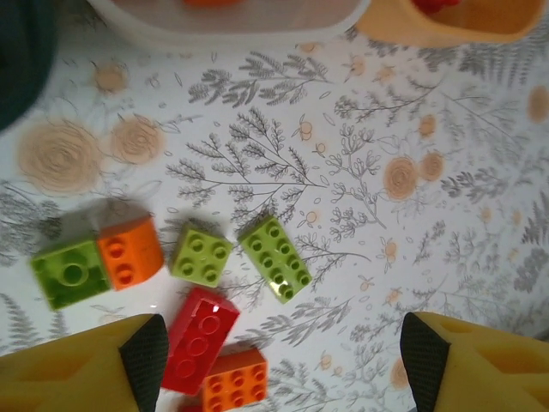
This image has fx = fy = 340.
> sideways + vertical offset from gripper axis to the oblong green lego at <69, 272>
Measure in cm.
left: 11.6 cm; down: 4.0 cm
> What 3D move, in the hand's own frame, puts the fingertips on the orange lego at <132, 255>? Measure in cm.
left: 8.3 cm; down: 3.4 cm; forward: 8.6 cm
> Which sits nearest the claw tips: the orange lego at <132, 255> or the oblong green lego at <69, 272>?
the orange lego
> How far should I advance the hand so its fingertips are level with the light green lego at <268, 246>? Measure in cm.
approximately 13.7 cm
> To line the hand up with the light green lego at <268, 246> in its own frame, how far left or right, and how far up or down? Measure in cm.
left: 0.9 cm; down: 6.1 cm
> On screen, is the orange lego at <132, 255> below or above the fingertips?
above
